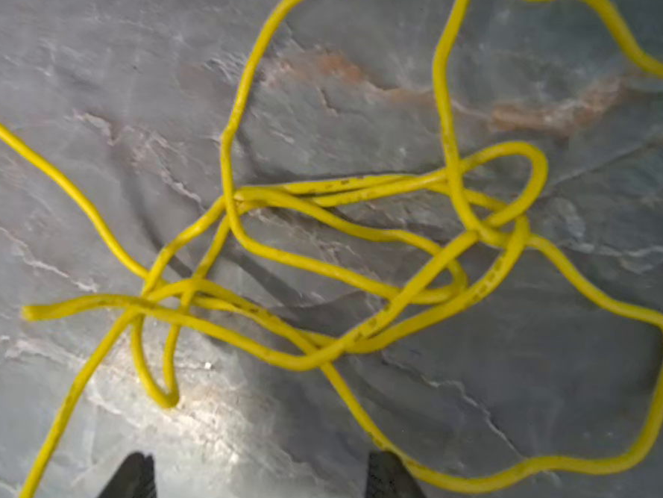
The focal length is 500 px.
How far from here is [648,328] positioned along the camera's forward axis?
5.08 inches

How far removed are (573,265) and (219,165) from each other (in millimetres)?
89

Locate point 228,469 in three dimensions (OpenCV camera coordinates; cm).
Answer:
(-2.8, 5.3, 13.5)

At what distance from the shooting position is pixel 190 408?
13.5cm

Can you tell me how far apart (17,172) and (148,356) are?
0.209 ft

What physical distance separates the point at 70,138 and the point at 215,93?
0.045 m

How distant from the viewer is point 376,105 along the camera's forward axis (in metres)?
0.129

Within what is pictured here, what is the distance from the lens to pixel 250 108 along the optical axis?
13.1 centimetres

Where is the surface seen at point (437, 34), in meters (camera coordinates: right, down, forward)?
(0.026, -0.051, 0.128)

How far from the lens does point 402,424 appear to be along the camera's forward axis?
0.133 m

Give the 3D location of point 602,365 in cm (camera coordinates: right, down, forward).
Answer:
(6.1, 2.4, 13.0)

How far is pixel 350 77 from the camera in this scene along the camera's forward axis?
0.424ft

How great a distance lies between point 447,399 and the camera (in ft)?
0.433

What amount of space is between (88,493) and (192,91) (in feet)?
0.355

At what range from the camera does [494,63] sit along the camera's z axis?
5.01 inches

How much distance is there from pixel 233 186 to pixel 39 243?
6.1 cm

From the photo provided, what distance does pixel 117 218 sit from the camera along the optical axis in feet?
0.440

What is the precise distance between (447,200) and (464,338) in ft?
0.104
